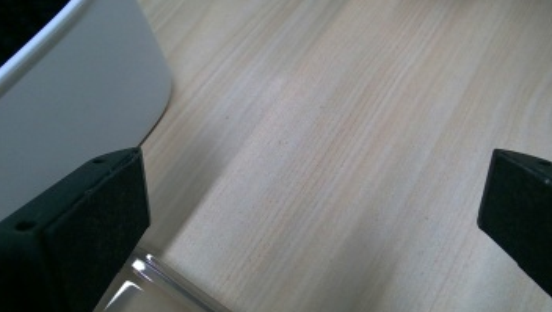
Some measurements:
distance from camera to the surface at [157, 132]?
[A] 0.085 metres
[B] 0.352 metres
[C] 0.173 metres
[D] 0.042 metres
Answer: [C]
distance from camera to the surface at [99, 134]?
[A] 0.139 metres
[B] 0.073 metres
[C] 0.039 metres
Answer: [A]
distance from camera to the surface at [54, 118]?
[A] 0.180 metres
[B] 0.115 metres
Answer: [B]
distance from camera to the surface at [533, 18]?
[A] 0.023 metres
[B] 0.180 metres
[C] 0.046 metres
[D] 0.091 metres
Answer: [B]
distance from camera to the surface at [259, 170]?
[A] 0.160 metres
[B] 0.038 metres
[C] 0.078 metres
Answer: [A]
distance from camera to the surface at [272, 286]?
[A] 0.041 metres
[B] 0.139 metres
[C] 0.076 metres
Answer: [B]
